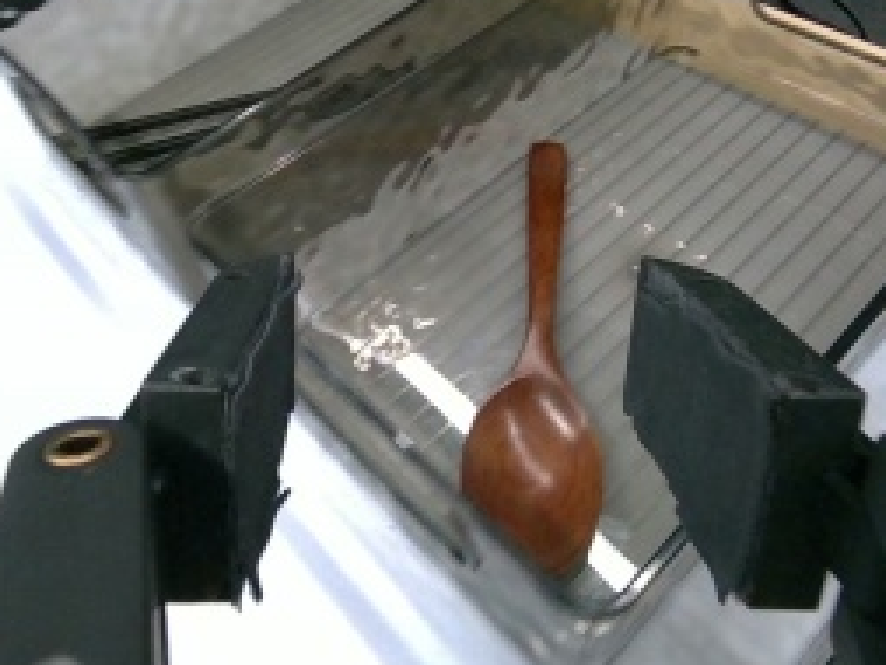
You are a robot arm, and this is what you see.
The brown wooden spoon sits 21.9 cm from the camera.
